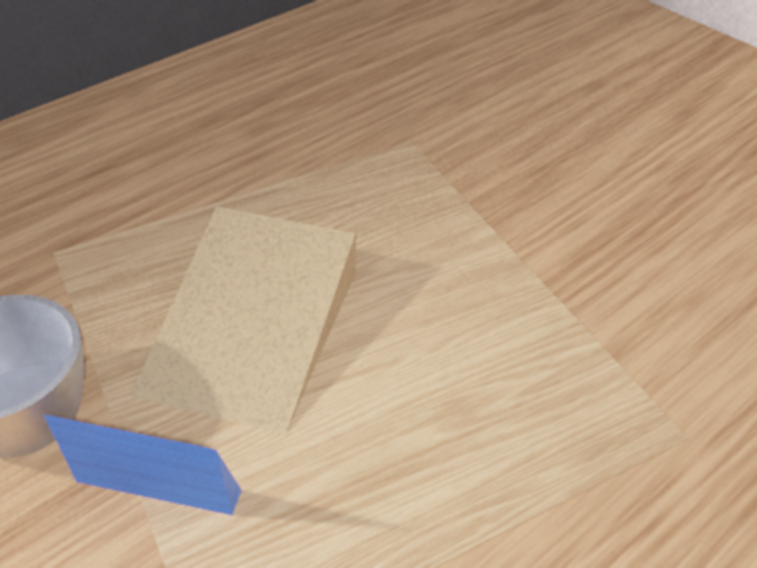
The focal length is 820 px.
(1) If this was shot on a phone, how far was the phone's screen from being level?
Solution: 45°
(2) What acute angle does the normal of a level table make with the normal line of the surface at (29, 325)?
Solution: 78°
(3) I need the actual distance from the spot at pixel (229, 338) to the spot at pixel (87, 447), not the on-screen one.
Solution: 13 centimeters
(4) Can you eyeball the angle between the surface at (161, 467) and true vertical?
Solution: 0°
